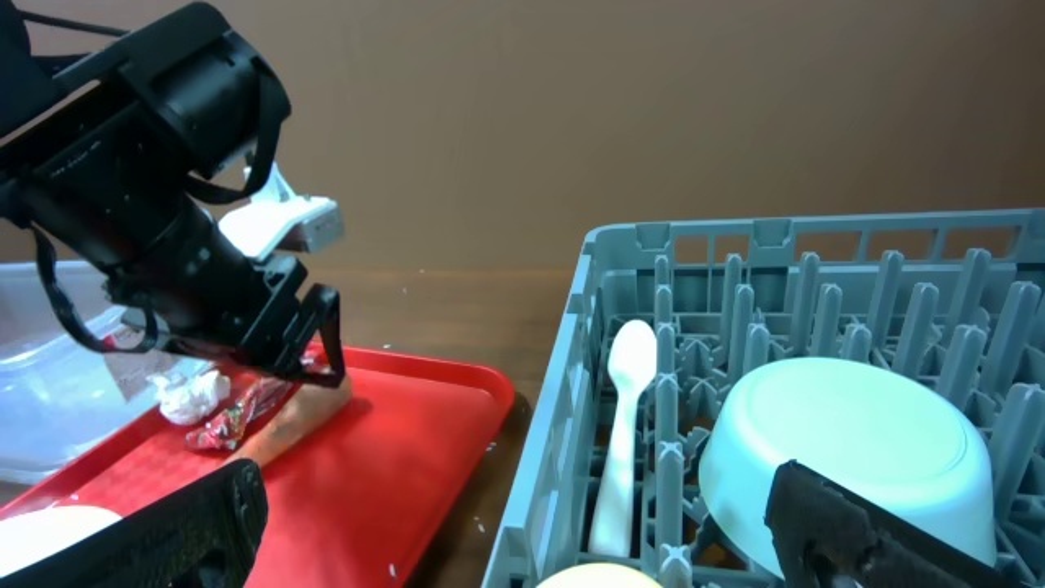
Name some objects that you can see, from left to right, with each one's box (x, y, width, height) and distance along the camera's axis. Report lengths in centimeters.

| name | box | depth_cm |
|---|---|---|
| red tray | [0, 348, 514, 240] | 34.1 |
| clear plastic container | [0, 261, 207, 222] | 49.9 |
| crumpled white tissue | [149, 371, 81, 54] | 42.3 |
| crumpled red wrapper | [186, 377, 108, 74] | 40.2 |
| gray dish rack | [483, 209, 562, 379] | 38.0 |
| white spoon | [588, 320, 68, 237] | 34.2 |
| white bowl | [699, 358, 297, 219] | 21.2 |

